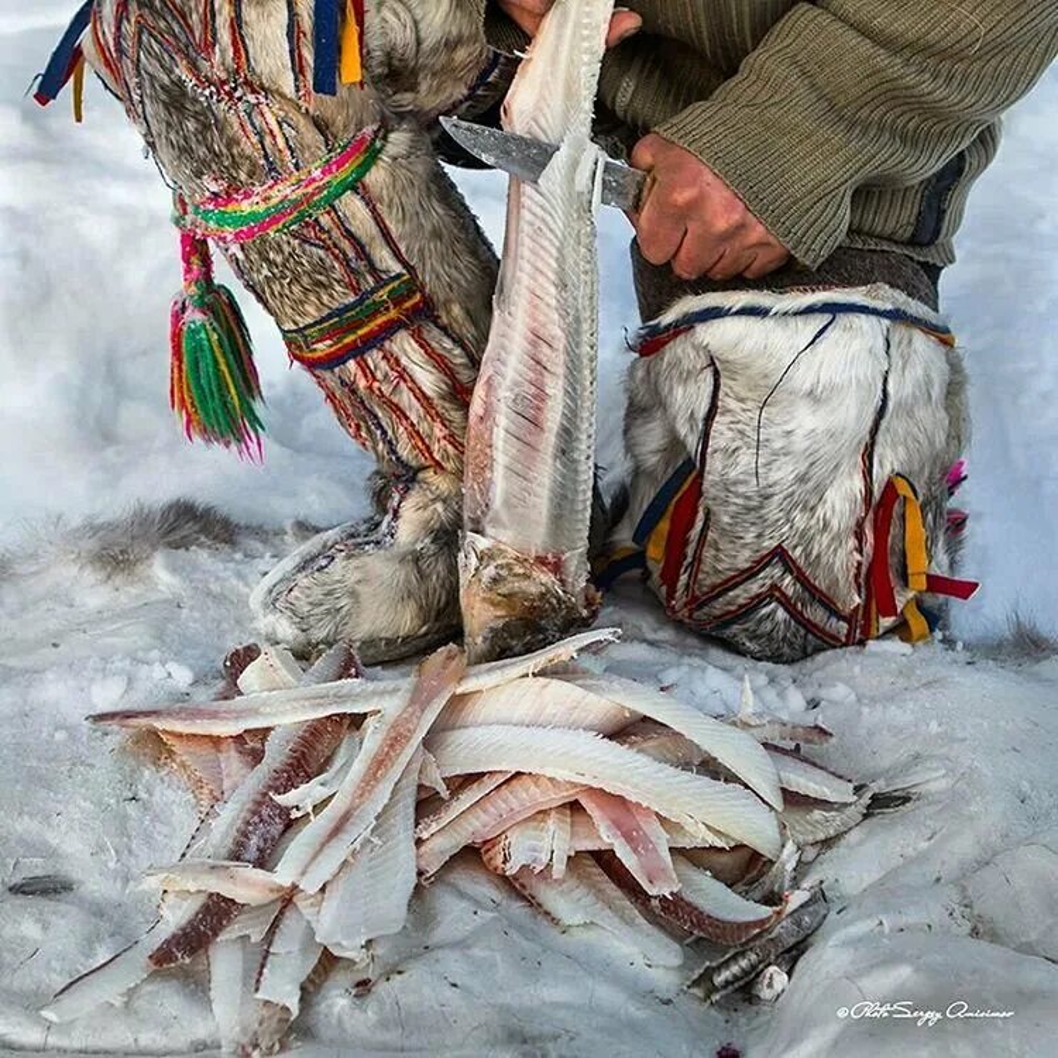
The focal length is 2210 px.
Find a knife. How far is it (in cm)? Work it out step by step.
Position in the image: (538, 160)
Edges: (442, 126), (642, 192)
Span in the image = sqrt((642 - 442)^2 + (192 - 126)^2) = 211 px
Real span ≈ 13.3 cm
Depth = focal length * real span / span in the image = 2210 * 13.3 / 211 = 139.3 cm
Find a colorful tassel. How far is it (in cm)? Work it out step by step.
Position in the image: (212, 359)
Edges: (186, 232), (229, 446)
Span in the image = sqrt((229 - 186)^2 + (446 - 232)^2) = 218 px
Real span ≈ 16.2 cm
Depth = focal length * real span / span in the image = 2210 * 16.2 / 218 = 164.2 cm
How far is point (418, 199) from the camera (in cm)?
151.5
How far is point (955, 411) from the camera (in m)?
1.64
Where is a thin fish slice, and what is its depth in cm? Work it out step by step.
Position in the image: (339, 696)
Edges: (93, 721), (618, 636)
Span in the image = sqrt((618 - 93)^2 + (721 - 636)^2) = 532 px
Real span ≈ 32.6 cm
Depth = focal length * real span / span in the image = 2210 * 32.6 / 532 = 135.4 cm
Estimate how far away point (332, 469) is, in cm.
193.0
